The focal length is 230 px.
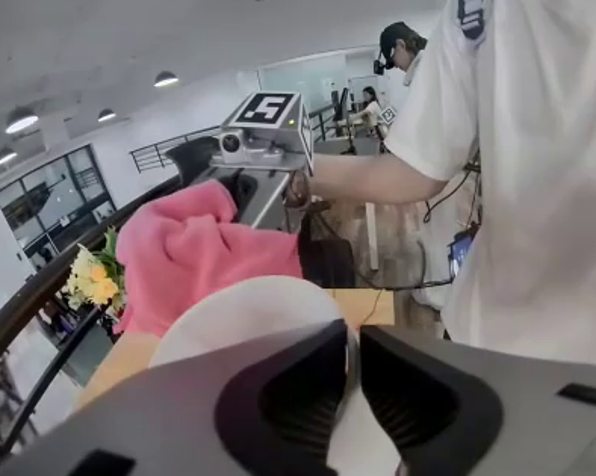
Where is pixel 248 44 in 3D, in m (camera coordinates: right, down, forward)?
(-1.163, -3.769, 3.639)

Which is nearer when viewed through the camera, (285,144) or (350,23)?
(285,144)

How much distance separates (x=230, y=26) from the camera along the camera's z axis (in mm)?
3331

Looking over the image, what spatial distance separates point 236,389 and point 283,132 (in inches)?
7.69

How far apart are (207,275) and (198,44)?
18.427ft

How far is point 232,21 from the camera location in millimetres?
3256

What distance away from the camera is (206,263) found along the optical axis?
129 millimetres

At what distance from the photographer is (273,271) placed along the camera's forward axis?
5.74 inches

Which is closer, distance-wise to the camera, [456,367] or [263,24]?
[456,367]

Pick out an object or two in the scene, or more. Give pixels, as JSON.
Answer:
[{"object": "lamp", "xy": [241, 319]}]

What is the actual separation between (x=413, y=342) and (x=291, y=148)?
7.61 inches

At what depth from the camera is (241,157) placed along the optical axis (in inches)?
8.24

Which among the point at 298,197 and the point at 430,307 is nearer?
the point at 298,197

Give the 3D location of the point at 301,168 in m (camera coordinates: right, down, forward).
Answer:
(0.002, -0.065, 0.208)

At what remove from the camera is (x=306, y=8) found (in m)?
2.967

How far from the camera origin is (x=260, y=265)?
0.142m

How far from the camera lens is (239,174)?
204 mm

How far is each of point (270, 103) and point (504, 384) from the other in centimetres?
26.4
